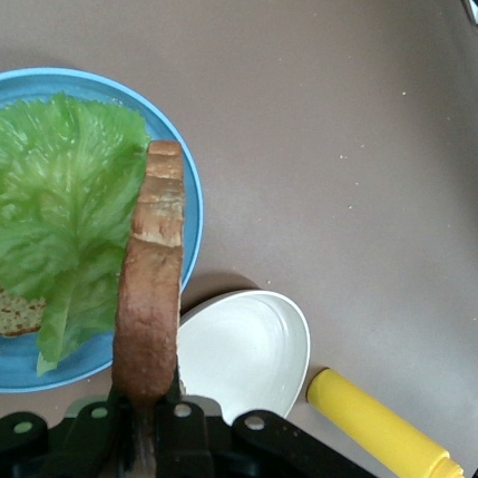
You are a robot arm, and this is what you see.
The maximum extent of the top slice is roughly 9 centimeters.
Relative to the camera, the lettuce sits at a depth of 19 centimeters.
